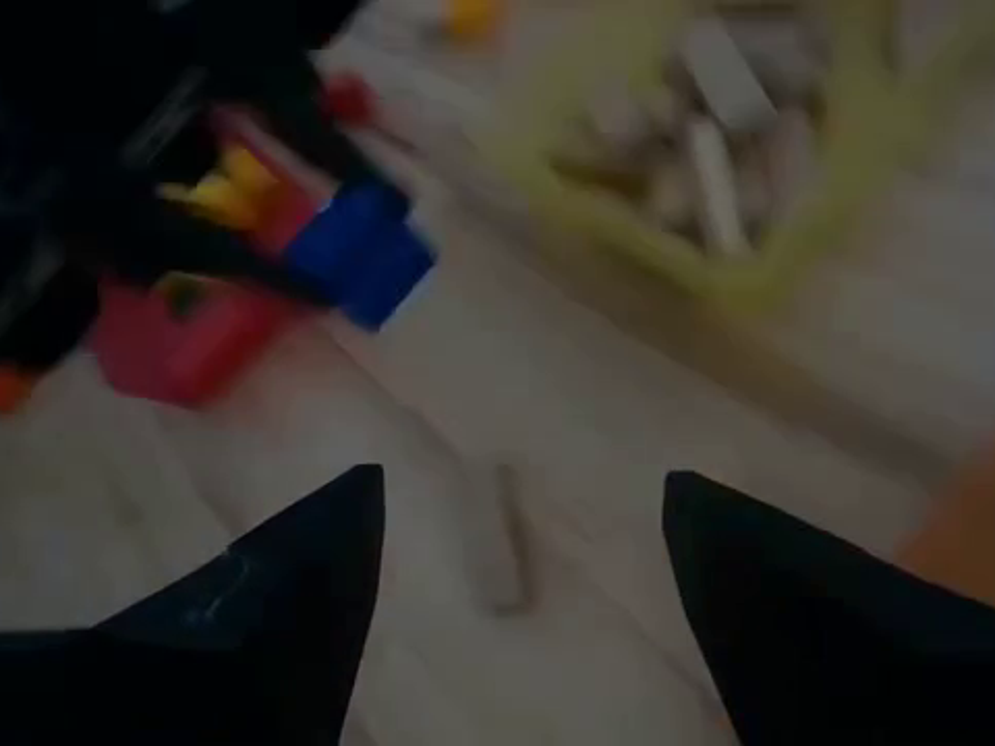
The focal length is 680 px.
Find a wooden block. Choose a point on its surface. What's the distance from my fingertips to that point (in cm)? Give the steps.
Where the fingertips would meet: at (533, 491), depth ≈ 10.9 cm
Wooden block: at (726, 81), depth ≈ 34.8 cm
Ahead = object depth - fingertip depth = 34.8 - 10.9 = 23.9 cm
Right of the fingertips ≈ 12.4 cm
Down from the fingertips ≈ -17.2 cm
Total distance = sqrt(ahead^2 + right^2 + down^2) = sqrt(23.9^2 + 12.4^2 + (-17.2)^2) = 32.0 cm
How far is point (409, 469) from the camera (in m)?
0.39
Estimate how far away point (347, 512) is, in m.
0.09
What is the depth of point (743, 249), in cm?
32.8
